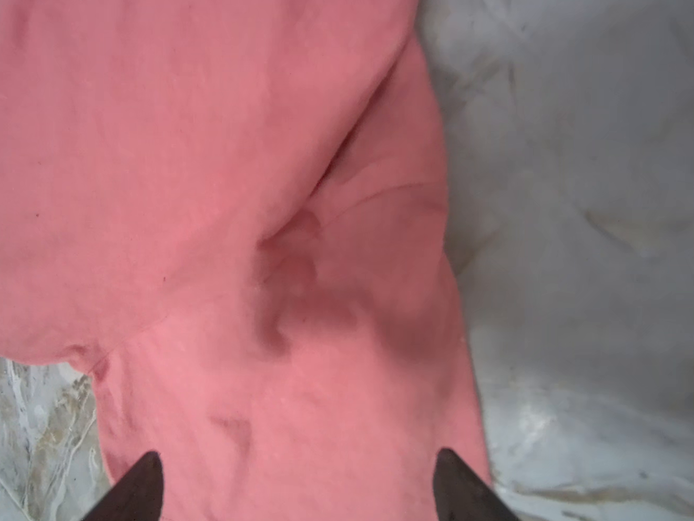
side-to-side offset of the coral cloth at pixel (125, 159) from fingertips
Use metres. left by 0.079 m
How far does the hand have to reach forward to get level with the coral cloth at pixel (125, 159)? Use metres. 0.109 m
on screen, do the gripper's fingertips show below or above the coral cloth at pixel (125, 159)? below
